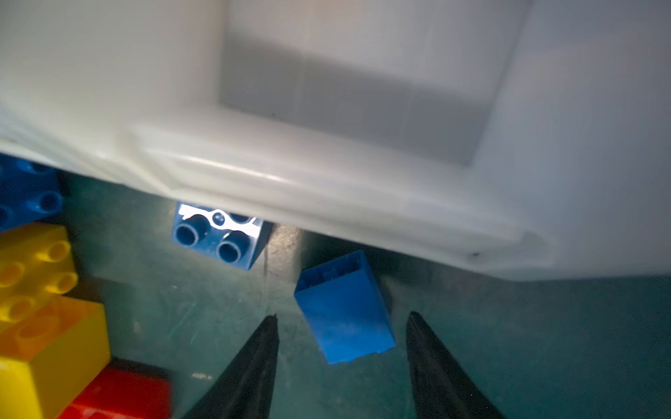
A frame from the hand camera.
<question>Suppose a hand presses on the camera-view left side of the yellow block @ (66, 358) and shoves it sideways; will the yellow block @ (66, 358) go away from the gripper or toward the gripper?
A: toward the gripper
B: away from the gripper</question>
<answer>A</answer>
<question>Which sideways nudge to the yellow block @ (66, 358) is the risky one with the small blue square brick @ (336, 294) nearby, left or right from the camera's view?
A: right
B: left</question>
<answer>A</answer>
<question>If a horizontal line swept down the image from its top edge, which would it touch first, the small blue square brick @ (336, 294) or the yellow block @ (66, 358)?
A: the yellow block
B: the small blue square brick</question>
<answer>B</answer>
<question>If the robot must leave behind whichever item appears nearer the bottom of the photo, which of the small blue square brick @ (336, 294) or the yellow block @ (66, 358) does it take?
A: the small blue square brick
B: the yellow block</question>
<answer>A</answer>
